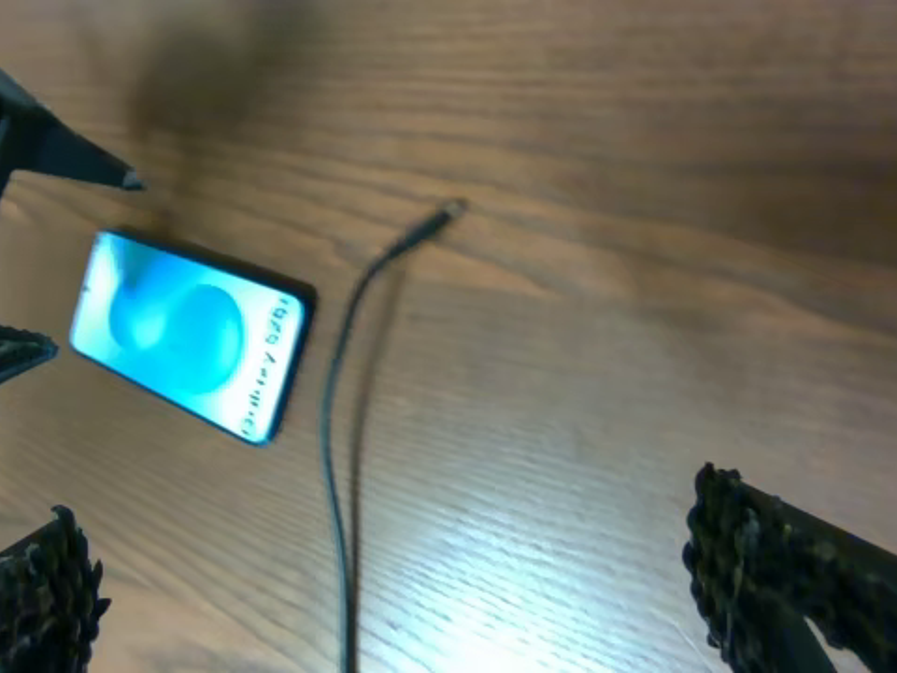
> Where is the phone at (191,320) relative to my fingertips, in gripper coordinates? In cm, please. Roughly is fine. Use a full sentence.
Using the gripper's own axes, the move from the fingertips to the phone at (191,320) is 9 centimetres left, 5 centimetres down and 21 centimetres forward.
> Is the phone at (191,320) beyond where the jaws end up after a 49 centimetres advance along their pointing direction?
no
